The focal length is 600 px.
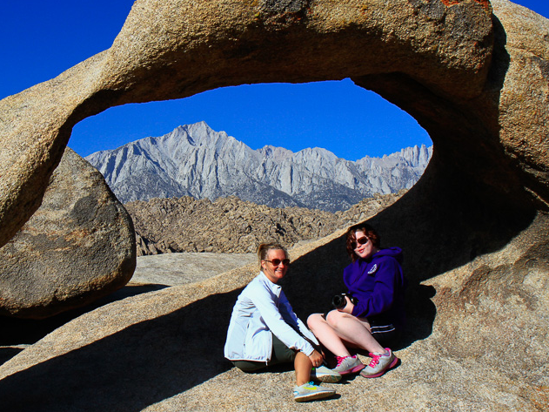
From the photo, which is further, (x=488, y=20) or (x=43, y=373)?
(x=43, y=373)

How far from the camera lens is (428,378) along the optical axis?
389 cm

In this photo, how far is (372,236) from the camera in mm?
4142

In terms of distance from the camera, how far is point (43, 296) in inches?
214

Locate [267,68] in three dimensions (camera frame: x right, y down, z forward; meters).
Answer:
(-0.05, -0.86, 3.71)

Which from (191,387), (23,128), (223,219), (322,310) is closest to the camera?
(23,128)

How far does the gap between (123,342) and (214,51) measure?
2.59 meters

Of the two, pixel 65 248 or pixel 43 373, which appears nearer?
pixel 43 373

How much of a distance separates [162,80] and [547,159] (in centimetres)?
243

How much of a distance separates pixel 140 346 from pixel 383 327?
190cm

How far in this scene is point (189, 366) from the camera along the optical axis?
4313mm

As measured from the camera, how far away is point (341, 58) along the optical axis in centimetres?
369

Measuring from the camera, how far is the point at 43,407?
382cm

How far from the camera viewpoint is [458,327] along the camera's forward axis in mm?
4425

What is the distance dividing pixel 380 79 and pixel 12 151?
8.32 feet

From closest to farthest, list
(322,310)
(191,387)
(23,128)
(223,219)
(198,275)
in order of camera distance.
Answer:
(23,128) → (191,387) → (322,310) → (198,275) → (223,219)

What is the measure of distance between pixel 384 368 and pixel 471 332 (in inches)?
32.0

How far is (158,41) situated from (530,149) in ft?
7.80

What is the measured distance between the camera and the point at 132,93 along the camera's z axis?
3.53m

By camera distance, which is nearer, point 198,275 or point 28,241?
point 28,241

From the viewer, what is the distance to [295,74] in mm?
3902

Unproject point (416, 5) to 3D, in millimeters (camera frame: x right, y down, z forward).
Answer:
(805, -1144, 3462)

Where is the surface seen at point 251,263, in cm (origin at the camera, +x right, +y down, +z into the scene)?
(-23, 57, 598)
